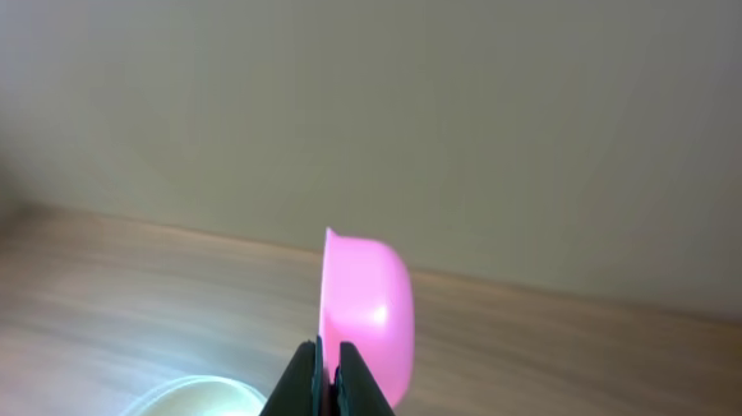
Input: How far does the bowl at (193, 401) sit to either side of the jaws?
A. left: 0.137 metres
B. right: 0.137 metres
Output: A. left: 0.137 metres
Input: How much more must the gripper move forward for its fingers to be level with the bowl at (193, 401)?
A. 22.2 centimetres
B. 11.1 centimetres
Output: A. 22.2 centimetres
